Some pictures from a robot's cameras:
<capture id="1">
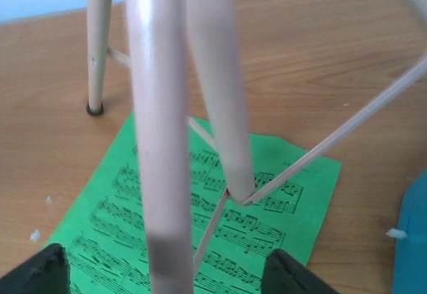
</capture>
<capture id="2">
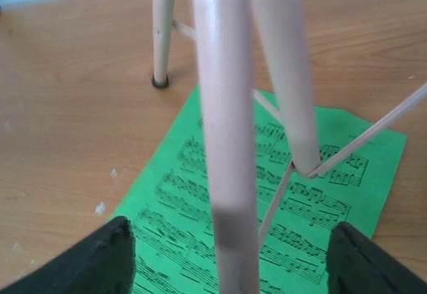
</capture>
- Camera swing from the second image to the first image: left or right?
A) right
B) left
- A
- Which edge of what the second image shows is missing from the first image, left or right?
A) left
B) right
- A
